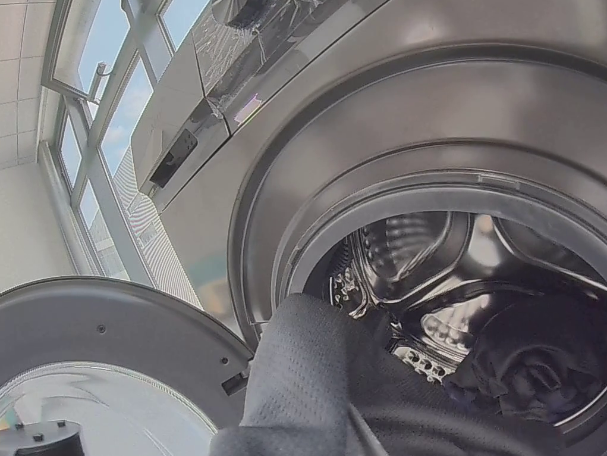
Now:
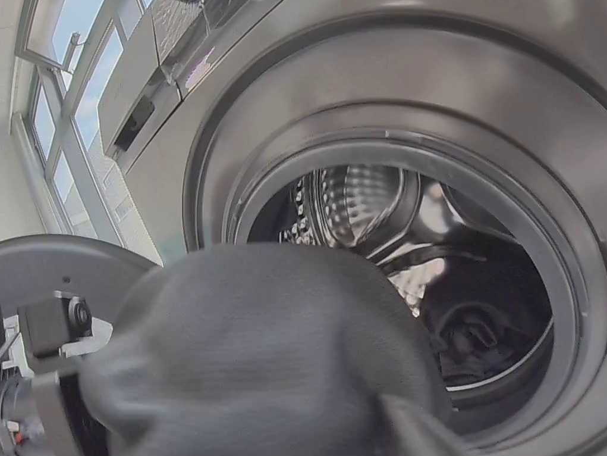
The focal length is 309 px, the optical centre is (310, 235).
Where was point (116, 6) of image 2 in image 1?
[141, 37]
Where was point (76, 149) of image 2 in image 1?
[102, 178]
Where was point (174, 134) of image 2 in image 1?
[220, 171]
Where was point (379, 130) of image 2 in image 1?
[469, 174]
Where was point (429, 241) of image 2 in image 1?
[478, 276]
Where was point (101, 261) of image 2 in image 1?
[142, 309]
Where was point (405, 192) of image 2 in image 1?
[454, 225]
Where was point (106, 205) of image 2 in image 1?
[131, 232]
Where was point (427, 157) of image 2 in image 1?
[522, 203]
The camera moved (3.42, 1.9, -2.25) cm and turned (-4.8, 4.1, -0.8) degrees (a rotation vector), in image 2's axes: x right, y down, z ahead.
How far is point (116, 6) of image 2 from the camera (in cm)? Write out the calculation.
Same point in image 1: (141, 37)
Lens distortion: too large to triangulate
Depth by eye ≈ 113.3 cm
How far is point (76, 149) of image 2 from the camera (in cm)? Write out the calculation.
Same point in image 1: (102, 178)
Lens distortion: too large to triangulate
Depth by eye ≈ 206.4 cm
